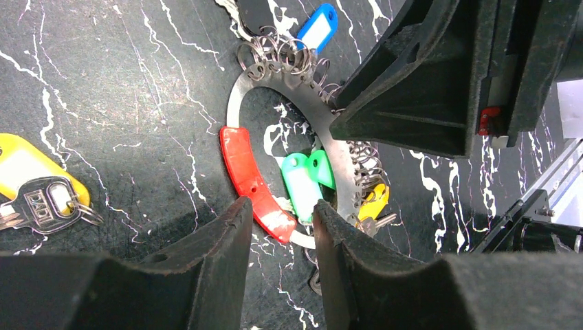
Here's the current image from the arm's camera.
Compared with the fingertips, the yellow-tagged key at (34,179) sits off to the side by 11 centimeters left.
